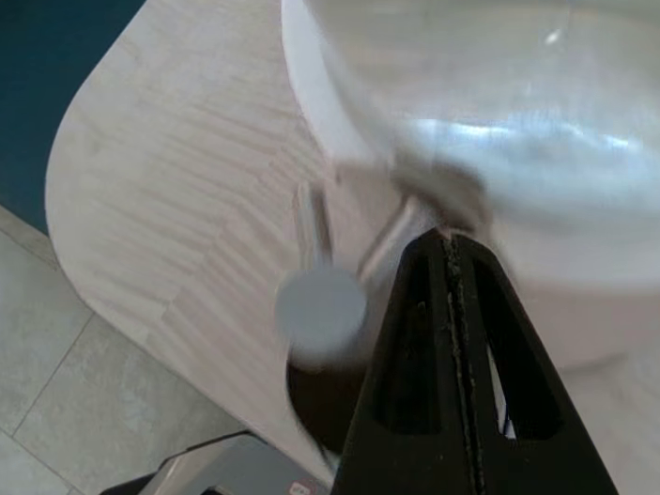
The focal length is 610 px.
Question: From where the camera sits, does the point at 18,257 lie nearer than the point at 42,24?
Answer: no

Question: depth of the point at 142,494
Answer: 96.9 cm

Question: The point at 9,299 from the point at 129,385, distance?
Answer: 39.3 cm

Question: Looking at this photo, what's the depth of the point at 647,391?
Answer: 35.3 cm

